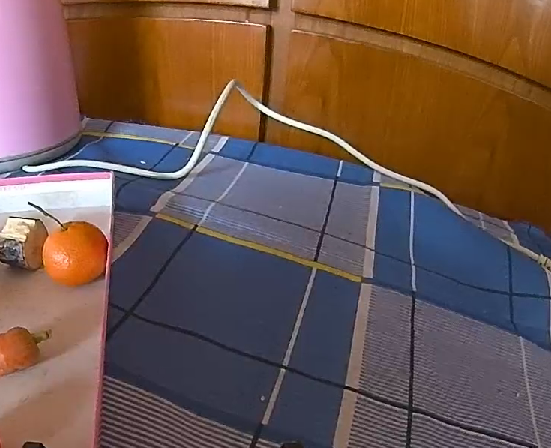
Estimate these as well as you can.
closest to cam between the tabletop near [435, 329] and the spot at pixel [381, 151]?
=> The tabletop near [435, 329].
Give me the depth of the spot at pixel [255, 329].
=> Approximately 26.6 cm.
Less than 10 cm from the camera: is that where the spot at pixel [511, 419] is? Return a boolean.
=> False
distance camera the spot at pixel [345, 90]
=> Approximately 50.4 cm.
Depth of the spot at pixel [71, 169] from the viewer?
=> Approximately 41.0 cm.
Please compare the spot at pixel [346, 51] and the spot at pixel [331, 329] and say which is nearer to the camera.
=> The spot at pixel [331, 329].
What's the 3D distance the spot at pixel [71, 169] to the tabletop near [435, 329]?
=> Approximately 34.5 cm.
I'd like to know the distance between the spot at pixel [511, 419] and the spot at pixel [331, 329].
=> Approximately 13.1 cm.
